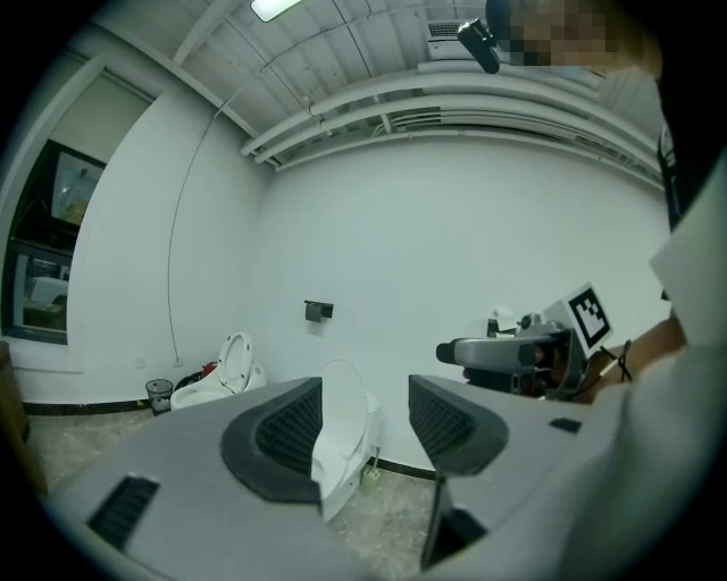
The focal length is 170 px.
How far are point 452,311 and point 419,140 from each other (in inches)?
56.07

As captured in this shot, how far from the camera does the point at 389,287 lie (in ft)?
3.46

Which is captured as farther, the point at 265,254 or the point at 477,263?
the point at 265,254

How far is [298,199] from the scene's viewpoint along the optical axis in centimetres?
148.2

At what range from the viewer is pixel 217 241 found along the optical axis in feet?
4.25

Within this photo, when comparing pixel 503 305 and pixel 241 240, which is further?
pixel 241 240

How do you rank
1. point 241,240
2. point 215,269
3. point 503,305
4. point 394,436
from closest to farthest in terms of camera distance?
point 503,305 → point 394,436 → point 215,269 → point 241,240

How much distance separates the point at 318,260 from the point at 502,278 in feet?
4.07

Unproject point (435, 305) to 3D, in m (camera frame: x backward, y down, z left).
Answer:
(-0.942, 0.082, -0.403)

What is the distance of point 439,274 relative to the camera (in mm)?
960

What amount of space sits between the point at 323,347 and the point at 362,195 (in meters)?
1.18

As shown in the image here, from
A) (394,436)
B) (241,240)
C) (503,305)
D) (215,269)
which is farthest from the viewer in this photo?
(241,240)

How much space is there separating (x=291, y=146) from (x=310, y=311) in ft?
6.79

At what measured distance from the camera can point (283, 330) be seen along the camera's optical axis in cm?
130.2

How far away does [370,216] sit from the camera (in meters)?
1.17

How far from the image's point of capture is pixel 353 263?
45.78 inches

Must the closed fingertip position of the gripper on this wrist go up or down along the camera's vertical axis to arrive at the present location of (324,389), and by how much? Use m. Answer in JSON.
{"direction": "down", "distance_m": 0.451}

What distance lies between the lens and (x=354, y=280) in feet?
3.75

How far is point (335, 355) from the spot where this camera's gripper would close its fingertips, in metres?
1.10

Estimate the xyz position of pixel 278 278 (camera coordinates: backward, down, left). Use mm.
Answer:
(-1399, -115, 760)

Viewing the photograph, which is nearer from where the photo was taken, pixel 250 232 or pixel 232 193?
pixel 232 193

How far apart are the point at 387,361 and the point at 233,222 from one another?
75.14 inches

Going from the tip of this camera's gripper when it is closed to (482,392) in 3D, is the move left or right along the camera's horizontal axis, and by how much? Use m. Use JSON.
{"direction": "right", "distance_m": 0.045}

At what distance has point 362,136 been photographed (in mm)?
1368

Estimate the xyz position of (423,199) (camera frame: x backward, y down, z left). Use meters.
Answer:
(-1.057, -0.637, -0.394)

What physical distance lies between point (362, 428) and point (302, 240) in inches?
54.33

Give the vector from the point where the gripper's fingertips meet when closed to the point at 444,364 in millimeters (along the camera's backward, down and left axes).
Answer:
(-761, 361, -437)
